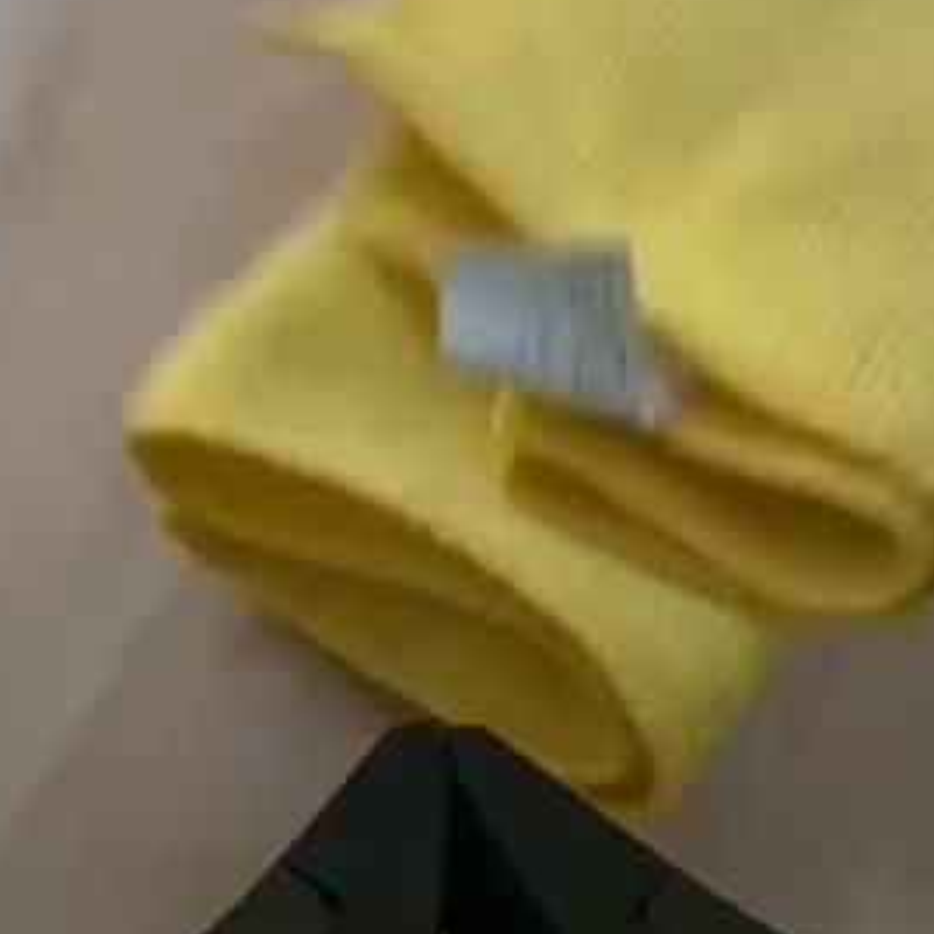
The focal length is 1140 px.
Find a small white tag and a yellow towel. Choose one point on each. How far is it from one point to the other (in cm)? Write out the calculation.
Small white tag: pixel (536, 306), depth ~ 11.4 cm
Yellow towel: pixel (848, 120), depth ~ 12.2 cm
Difference in the image plane ~ 4.2 cm
Depth difference = 12.2 - 11.4 = 0.8 cm
Total distance = sqrt(difference in the image plane**2 + depth difference**2) = sqrt(4.2**2 + 0.8**2) = 4.3 cm
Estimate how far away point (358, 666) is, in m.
0.131
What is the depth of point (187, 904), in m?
0.126
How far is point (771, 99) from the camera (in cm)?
12.4
